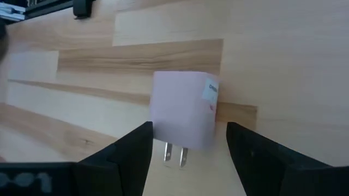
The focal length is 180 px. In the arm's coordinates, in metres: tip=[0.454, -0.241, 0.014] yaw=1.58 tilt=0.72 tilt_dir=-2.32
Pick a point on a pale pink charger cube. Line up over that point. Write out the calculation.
Pale pink charger cube: at (182, 114)
Spot straight below the gripper: (192, 130)
Gap right in the image ≈ 0.001 m
Gap up in the image ≈ 0.010 m
Image right, in the arm's axes = (cos(yaw), sin(yaw)) = (cos(1.58), sin(1.58)) = (-0.009, 1.000)
Image up, in the arm's axes = (-sin(yaw), cos(yaw)) = (-1.000, -0.009)
Move = gap right × image right + gap up × image up = 0.001 × (-0.009, 1.000) + 0.010 × (-1.000, -0.009) = (-0.010, 0.001) m
Goal = tip + move = (0.454, -0.241) + (-0.010, 0.001) = (0.444, -0.240) m
Length of the move = √((-0.010)² + 0.001²) = 0.010 m
Already lined up (within 0.02 m)? 0.010 < 0.02, so yes
